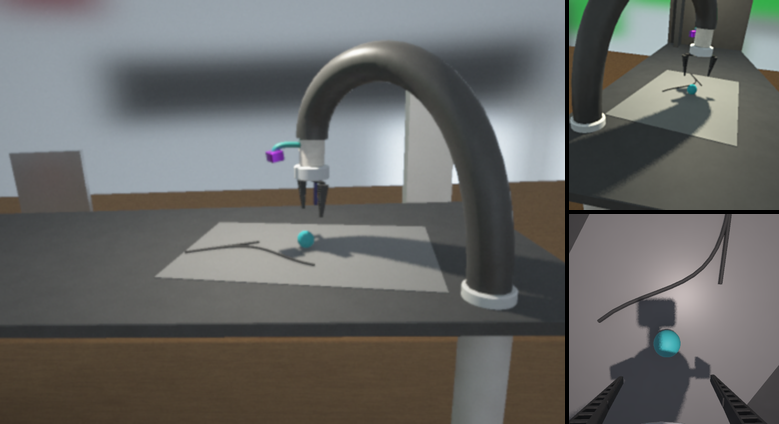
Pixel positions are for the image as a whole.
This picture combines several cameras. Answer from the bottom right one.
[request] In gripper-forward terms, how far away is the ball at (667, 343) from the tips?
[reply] 4.4 cm
